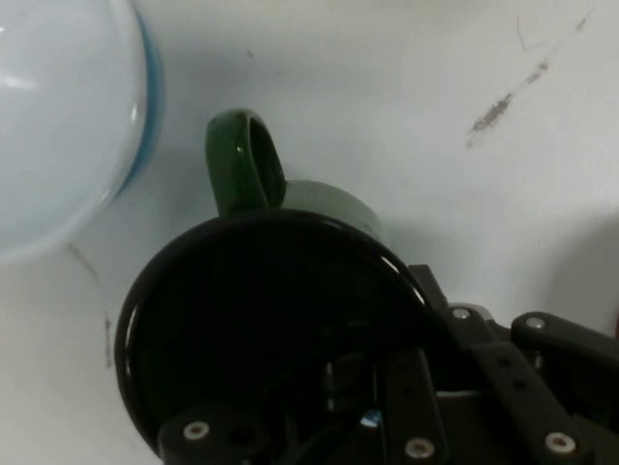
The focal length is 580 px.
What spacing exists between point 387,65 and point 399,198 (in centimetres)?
5.9

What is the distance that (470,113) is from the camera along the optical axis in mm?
258

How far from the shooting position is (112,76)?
262 mm

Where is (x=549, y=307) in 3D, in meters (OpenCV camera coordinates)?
(0.108, 0.034, 0.266)

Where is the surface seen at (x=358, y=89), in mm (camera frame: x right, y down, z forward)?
(22, -64, 264)

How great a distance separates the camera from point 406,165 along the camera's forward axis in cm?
26.4

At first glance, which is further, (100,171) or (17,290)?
(17,290)

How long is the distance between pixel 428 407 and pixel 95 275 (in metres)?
0.227

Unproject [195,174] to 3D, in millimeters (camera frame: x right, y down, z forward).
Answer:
(-54, -27, 279)

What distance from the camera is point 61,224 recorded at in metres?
0.237

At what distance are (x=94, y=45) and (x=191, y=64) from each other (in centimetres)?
4.2

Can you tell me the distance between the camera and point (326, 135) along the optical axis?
26.8 cm

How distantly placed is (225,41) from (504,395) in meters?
0.212

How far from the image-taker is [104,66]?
0.859ft

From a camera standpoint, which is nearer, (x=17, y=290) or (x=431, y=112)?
(x=431, y=112)

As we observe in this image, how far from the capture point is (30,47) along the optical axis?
0.262m

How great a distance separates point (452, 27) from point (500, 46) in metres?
0.022

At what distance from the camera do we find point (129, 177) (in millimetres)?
278

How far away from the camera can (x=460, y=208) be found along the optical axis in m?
0.263

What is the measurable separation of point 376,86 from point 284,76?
4.2 cm
